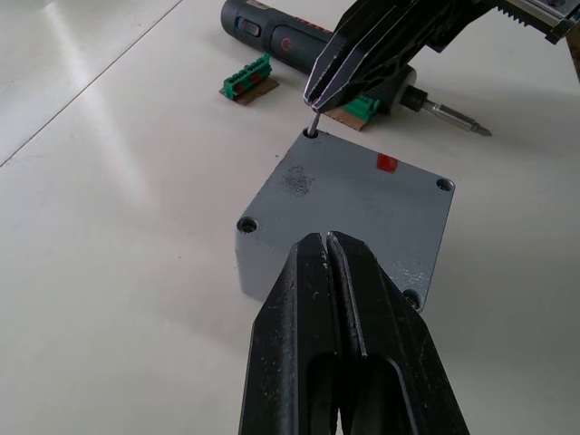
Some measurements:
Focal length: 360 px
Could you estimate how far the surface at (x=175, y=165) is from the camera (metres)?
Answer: About 0.232 m
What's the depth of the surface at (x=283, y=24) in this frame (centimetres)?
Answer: About 28.1 cm
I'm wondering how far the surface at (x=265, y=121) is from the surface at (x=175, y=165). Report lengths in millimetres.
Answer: About 75 mm
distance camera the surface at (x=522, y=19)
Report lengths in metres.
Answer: About 0.144 m
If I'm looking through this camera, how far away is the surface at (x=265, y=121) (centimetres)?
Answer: About 26.4 cm
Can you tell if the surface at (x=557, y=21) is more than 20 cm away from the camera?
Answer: No
